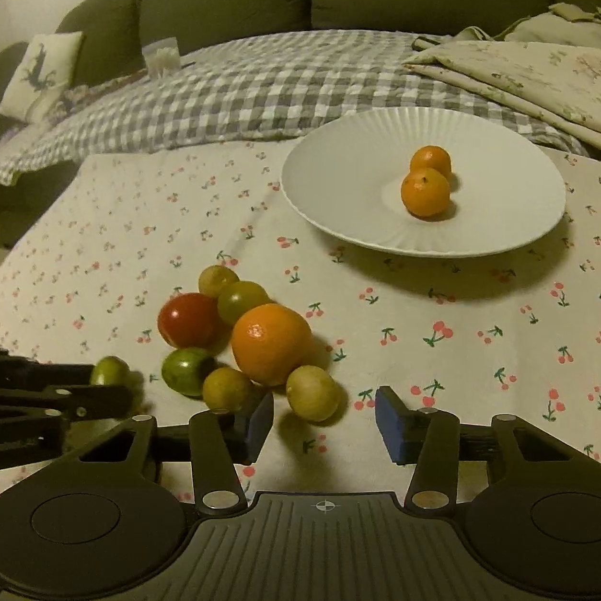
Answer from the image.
The small yellow-green fruit at (312, 393) is approximately 2.9 centimeters in width.
The green tomato at (187, 370) and the white plate at (335, 189) sit about 17.0 centimeters from each other.
In terms of distance to the camera, between the small yellow-green fruit at (312, 393) and the white plate at (335, 189) the larger belongs to the white plate.
In the comparison between the grey checked blanket at (230, 98) and the red tomato at (188, 319), the closer to the camera is the red tomato.
